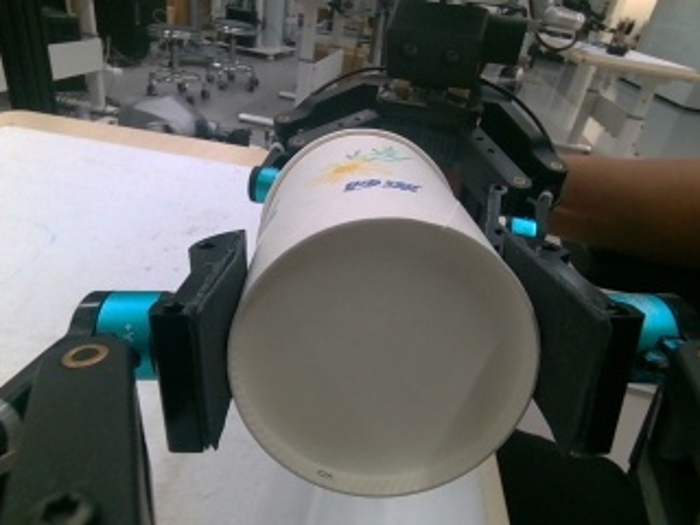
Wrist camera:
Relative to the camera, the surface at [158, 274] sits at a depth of 331 mm.
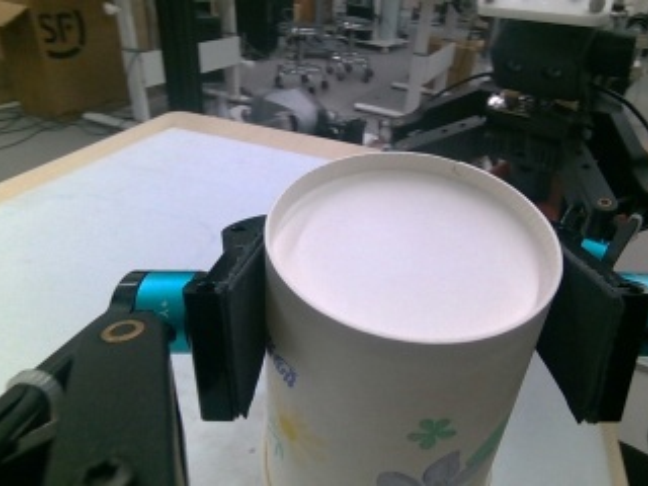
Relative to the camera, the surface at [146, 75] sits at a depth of 2089 mm.
